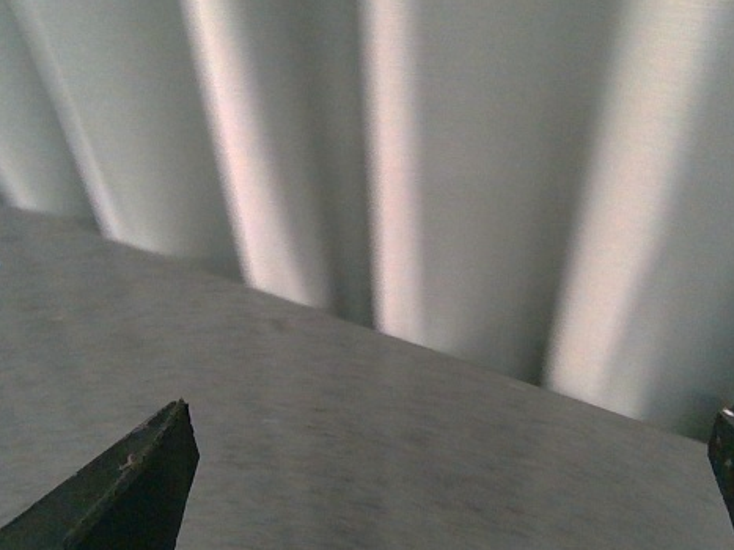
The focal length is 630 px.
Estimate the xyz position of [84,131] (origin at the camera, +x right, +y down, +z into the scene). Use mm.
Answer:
(-212, -108, 476)

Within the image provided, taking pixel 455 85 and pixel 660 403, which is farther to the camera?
pixel 660 403

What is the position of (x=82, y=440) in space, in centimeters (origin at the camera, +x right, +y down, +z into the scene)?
(-17.4, 10.2, 38.8)

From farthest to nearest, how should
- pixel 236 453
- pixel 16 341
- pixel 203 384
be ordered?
pixel 16 341 > pixel 203 384 > pixel 236 453

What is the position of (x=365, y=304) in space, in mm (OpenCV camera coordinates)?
(-1, 23, 494)

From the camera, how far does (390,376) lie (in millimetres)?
432

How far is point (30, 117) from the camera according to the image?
1.736 feet

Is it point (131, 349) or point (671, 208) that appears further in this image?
point (131, 349)

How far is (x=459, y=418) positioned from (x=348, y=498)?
0.090 m

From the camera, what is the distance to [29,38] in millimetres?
482

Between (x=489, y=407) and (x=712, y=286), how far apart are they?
0.153m

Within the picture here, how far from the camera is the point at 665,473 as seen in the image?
1.164 feet

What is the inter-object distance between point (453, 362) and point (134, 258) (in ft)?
0.937

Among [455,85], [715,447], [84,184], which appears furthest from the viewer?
[84,184]

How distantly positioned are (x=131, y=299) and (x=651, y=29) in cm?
40.4

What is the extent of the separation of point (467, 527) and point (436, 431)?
69 mm

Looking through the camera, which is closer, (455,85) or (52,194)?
(455,85)

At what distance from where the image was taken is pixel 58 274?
52.2 cm

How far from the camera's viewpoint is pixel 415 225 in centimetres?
37.3

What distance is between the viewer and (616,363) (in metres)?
0.370

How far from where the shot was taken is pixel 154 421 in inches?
3.65

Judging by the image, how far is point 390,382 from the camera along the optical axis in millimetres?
428

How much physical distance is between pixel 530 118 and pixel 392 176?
8.4cm
